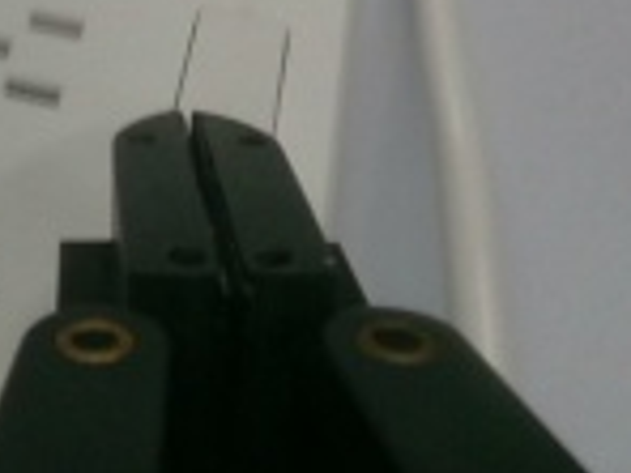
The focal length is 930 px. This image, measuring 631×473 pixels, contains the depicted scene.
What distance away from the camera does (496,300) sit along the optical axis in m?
0.15

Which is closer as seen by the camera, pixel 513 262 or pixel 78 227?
pixel 78 227

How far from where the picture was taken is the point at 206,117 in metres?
0.10

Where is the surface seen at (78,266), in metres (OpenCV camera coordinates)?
(-0.022, 0.003, 0.085)

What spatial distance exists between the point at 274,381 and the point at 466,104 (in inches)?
3.85

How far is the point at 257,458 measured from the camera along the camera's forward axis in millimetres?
79

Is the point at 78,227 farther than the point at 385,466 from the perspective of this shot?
Yes

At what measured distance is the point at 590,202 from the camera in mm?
166

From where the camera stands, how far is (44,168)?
0.12 m

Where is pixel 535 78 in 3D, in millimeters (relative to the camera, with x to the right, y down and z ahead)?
(38, -29, 177)

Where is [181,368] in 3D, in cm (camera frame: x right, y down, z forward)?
(-1.1, 1.1, 7.7)

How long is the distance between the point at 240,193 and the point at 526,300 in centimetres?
7.8

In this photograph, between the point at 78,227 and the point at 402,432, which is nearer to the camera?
the point at 402,432

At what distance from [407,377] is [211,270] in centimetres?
1.7

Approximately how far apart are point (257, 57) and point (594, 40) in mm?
80

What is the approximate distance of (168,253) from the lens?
3.06 inches

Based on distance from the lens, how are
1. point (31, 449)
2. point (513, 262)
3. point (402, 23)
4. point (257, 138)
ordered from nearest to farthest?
point (31, 449) → point (257, 138) → point (513, 262) → point (402, 23)

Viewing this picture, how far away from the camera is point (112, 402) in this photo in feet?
0.21

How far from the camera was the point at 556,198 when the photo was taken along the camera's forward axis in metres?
0.17

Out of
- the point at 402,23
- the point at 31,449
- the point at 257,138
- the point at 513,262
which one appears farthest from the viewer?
the point at 402,23

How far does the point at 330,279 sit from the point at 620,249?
0.313ft

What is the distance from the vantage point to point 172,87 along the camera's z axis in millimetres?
126

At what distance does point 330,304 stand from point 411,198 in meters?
0.08
